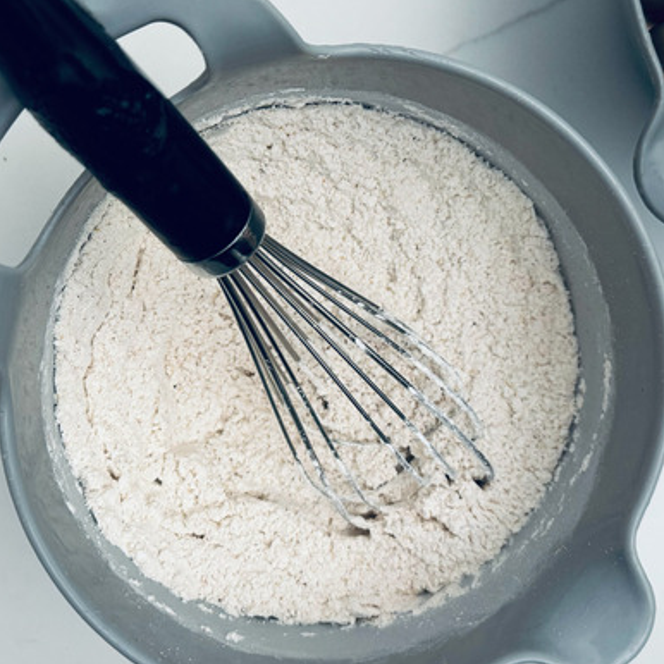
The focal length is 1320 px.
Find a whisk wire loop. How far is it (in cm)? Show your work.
Location: (329, 336)
Opposite edges: (246, 264), (477, 480)
Size in pixels = sqrt((477 - 246)^2 + (480 - 264)^2) = 316 px
True size ≈ 9.7 cm
Depth = focal length * true size / size in pixels = 1320 * 9.7 / 316 = 40.5 cm
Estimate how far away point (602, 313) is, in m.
0.400
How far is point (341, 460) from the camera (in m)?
0.402
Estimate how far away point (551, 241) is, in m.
0.409
